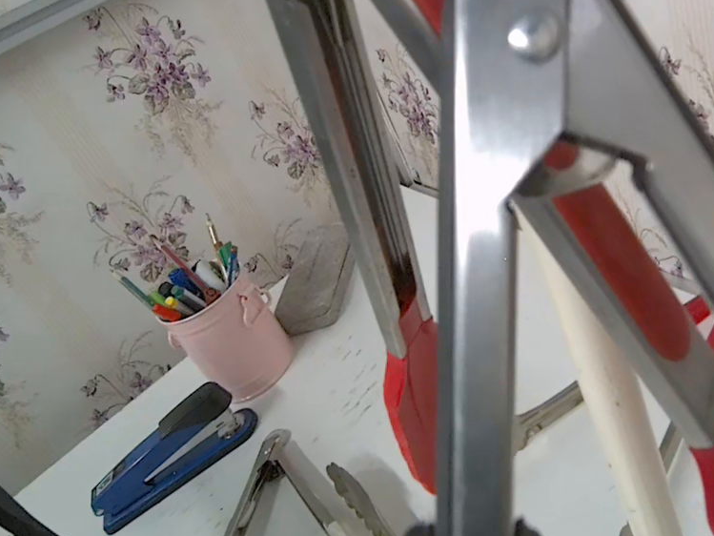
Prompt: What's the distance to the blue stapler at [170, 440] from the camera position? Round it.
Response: 67 centimetres

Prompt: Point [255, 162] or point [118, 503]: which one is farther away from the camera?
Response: point [255, 162]

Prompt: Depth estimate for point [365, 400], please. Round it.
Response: 64 centimetres

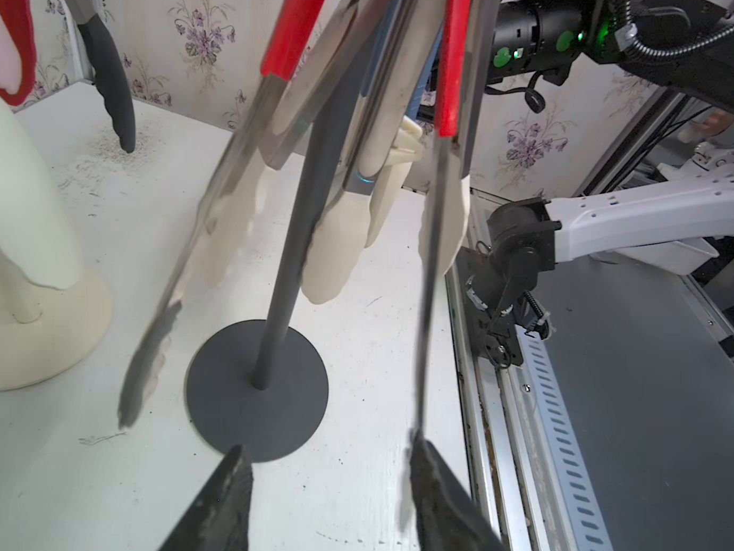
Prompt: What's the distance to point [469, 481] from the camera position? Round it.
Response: 38 centimetres

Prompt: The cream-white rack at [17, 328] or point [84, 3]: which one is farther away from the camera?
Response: the cream-white rack at [17, 328]

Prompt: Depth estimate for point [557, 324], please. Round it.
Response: 58 centimetres

